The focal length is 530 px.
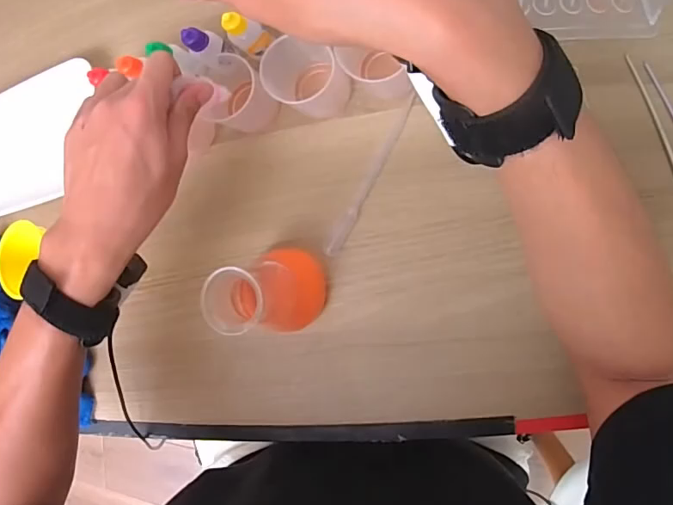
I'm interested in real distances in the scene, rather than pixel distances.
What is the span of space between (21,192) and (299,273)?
0.306 metres

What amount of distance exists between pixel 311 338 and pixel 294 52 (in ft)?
0.759

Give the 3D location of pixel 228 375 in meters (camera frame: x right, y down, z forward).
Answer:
(-0.092, 0.105, 0.436)

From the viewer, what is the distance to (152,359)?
0.446 meters

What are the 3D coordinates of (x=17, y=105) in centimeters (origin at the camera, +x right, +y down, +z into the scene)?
(-32.2, -16.4, 46.3)

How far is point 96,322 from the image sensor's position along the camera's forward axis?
0.299 metres

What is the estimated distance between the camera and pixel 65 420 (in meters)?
0.306

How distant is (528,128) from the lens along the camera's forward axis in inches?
7.59

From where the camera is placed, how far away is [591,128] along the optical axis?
8.35 inches

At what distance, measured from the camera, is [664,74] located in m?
0.334

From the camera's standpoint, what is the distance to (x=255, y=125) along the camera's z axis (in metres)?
0.421

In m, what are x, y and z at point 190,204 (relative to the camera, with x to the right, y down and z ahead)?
(-0.122, -0.042, 0.434)

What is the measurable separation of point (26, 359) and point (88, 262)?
0.080 meters

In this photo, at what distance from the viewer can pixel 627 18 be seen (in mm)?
336

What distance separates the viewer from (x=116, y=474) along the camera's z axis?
1.301 meters
